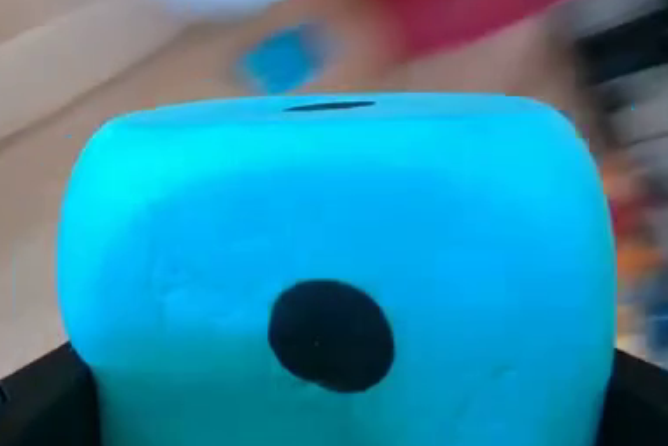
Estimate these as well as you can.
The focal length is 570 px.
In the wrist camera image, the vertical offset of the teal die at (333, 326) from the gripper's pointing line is 0.8 in up.
